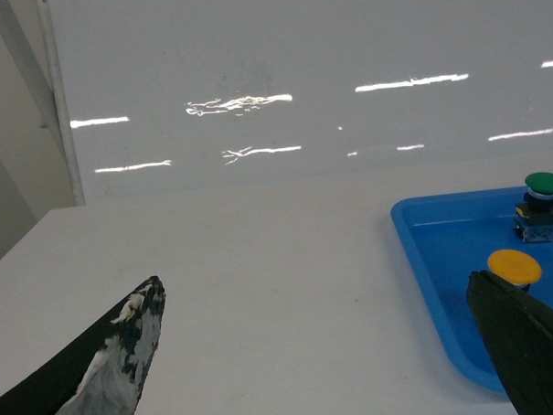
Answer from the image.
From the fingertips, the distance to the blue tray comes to 41.4cm.
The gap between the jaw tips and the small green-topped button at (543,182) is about 40.5cm.
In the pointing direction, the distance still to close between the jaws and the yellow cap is 16.2cm.
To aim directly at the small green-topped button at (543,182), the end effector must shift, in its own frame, down.
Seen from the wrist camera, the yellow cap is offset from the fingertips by 18.5cm to the right.
